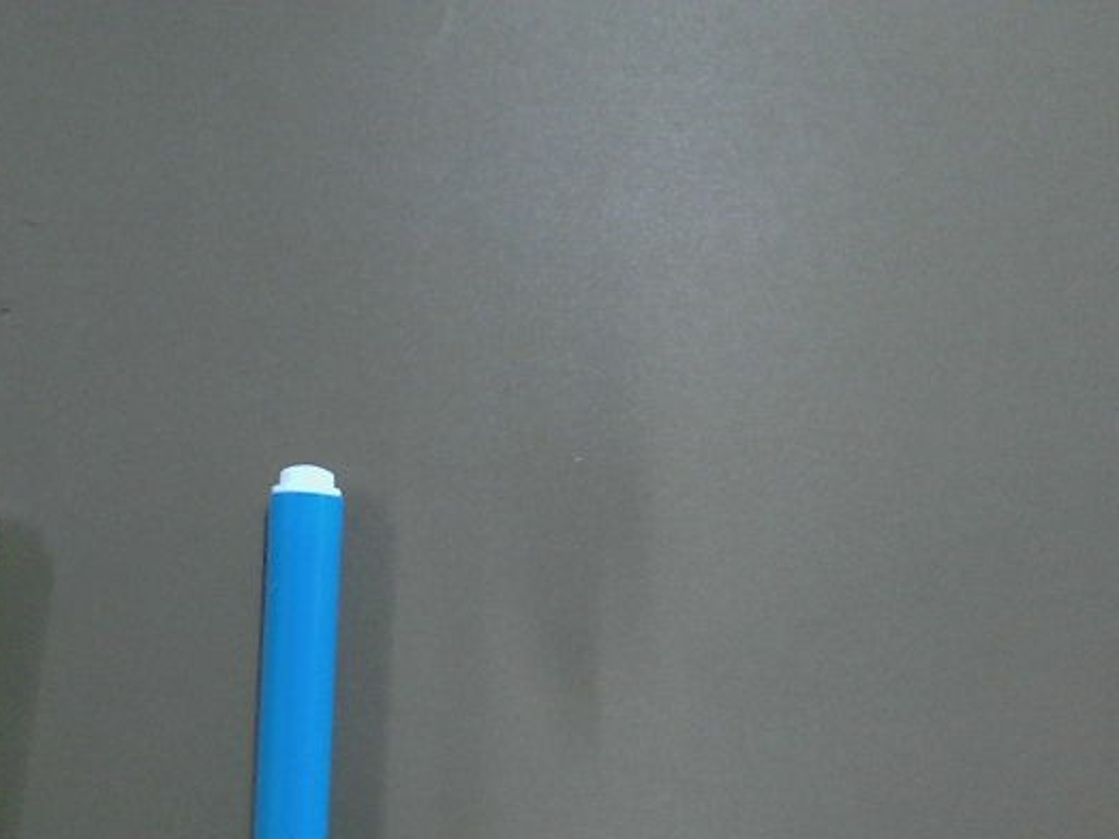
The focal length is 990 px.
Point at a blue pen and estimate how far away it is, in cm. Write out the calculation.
Location: (289, 786)
Edge pixels: (257, 744), (330, 748)
Apparent size = √((330 − 257)² + (748 − 744)²) = 73 px
Real size ≈ 1.5 cm
Depth = focal length × real size ÷ apparent size = 990 × 1.5 ÷ 73 = 20.3 cm
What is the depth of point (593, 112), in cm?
23.3
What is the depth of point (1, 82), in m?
0.231
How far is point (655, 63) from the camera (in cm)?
23.4
